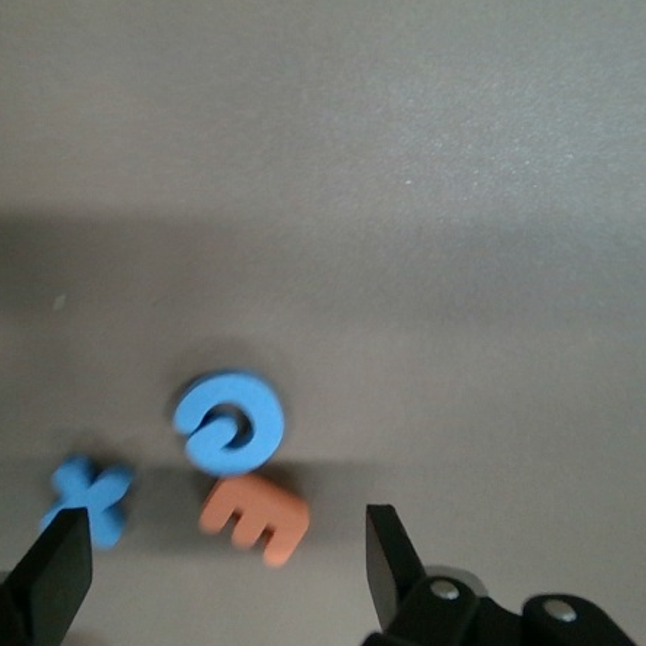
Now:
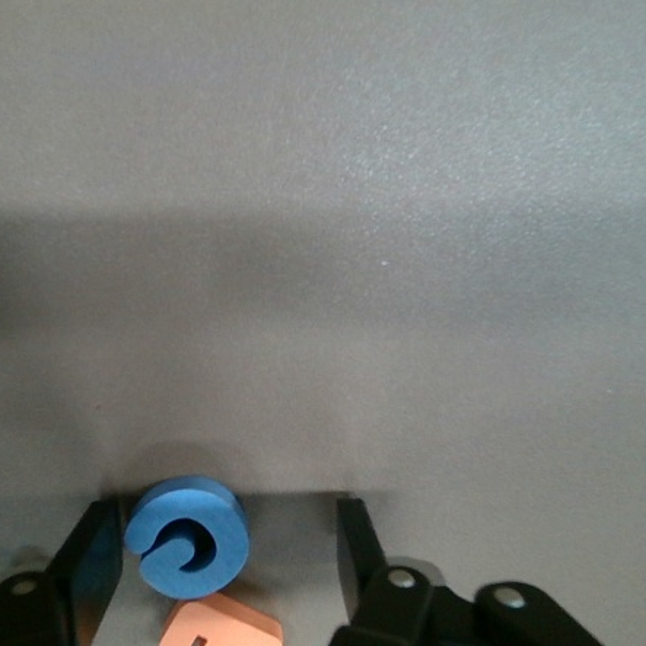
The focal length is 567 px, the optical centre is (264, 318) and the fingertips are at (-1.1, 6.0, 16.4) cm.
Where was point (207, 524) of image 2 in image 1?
[248, 408]
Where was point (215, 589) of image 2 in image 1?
[251, 468]
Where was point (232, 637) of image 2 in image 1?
[265, 512]
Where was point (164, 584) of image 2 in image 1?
[206, 462]
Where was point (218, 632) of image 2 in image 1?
[253, 506]
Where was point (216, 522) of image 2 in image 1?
[256, 407]
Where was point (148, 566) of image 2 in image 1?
[193, 446]
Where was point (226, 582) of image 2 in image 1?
[262, 461]
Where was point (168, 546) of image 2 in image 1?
[212, 426]
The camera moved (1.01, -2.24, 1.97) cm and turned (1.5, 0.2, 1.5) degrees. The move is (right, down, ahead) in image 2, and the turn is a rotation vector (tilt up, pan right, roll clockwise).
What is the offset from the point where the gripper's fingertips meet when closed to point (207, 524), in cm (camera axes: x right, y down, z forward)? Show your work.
Match in image 1: (248, 408)
Lens distortion: small
Without the rotation = (248, 408) rotated by (-1.5, -0.2, -1.5) degrees = (249, 424)
Disparity in y = 424 - 524 = -100 px
Pixels from centre = 424 - 318 = 106 px
Depth = (focal length · move down - pixels from centre · move ahead) / disparity = (567 · (-2.24) - 106 · 1.97) / (-100) = (-1270.08 - 208.82) / (-100) = -1478.9 / (-100) = 14.8 cm
Right of the camera = (x - centre x) · depth / focal length = (207 - 264) · 14.8 / 567 = -1.5 cm
Down from the camera = (y - centre y) · depth / focal length = (524 - 318) · 14.8 / 567 = 5.4 cm
Offset = (right, down, depth) - fingertips = (-1.5, 5.4, 14.8) - (-1.1, 6.0, 16.4) = (-0.4, -0.6, -1.6) cm
Between the fingers? yes
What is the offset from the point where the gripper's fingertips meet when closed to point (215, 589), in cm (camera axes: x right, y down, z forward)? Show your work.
Match in image 1: (251, 468)
Lens distortion: small
Without the rotation = (251, 468) rotated by (-1.5, -0.2, -1.5) degrees = (253, 484)
Disparity in y = 484 - 589 = -105 px
Pixels from centre = 484 - 318 = 166 px
Depth = (focal length · move down - pixels from centre · move ahead) / disparity = (567 · (-2.24) - 166 · 1.97) / (-105) = (-1270.08 - 327.02) / (-105) = -1597.1 / (-105) = 15.2 cm
Right of the camera = (x - centre x) · depth / focal length = (215 - 264) · 15.2 / 567 = -1.3 cm
Down from the camera = (y - centre y) · depth / focal length = (589 - 318) · 15.2 / 567 = 7.3 cm
Offset = (right, down, depth) - fingertips = (-1.3, 7.3, 15.2) - (-1.1, 6.0, 16.4) = (-0.2, 1.3, -1.2) cm
Between the fingers? maybe
